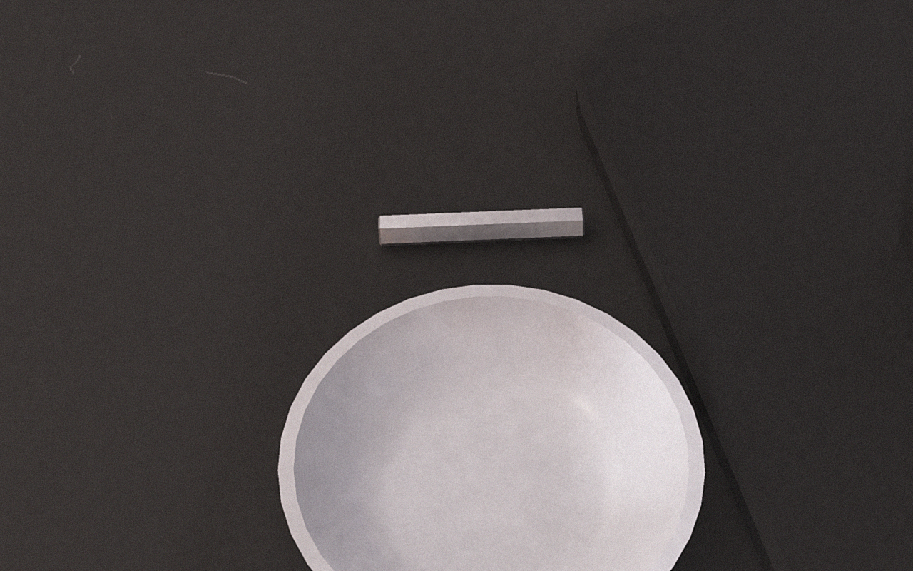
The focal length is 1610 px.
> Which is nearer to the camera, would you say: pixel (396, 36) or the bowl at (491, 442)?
the bowl at (491, 442)
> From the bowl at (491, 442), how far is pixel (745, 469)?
5.2 cm
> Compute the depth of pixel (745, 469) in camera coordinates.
31.8 cm
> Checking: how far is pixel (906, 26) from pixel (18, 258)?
21.8 cm
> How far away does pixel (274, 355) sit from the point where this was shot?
35.0 cm
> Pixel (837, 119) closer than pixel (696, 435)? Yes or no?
no
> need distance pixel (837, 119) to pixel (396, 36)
11.1 cm
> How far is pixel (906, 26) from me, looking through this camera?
39.1 cm
